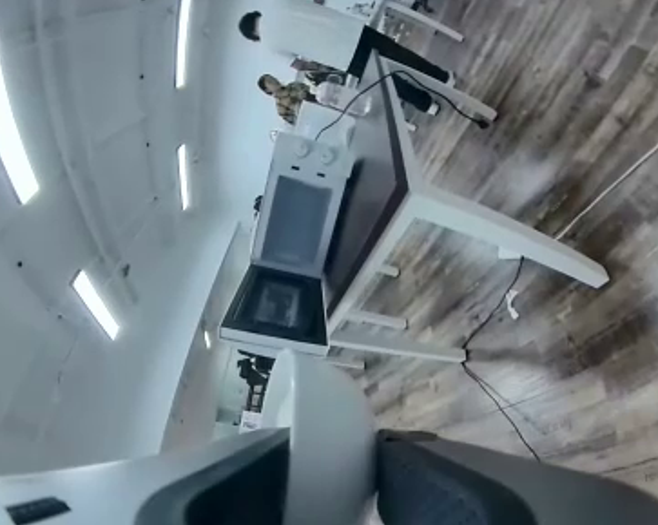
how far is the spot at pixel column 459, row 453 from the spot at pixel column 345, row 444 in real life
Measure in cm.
4.0 centimeters
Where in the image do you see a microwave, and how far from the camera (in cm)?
column 298, row 241, 88.9 centimeters
